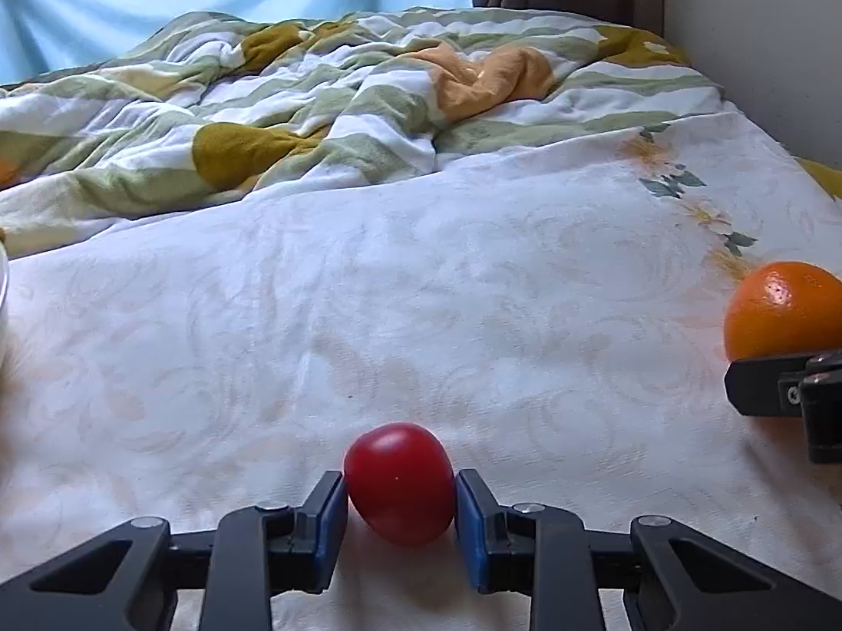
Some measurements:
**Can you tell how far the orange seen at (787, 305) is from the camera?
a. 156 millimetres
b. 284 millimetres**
a

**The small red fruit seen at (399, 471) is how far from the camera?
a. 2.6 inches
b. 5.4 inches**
b

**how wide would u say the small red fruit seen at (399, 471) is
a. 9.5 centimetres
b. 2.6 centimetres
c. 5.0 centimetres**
b

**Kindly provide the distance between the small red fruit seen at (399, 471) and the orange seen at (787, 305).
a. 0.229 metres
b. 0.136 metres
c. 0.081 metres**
b

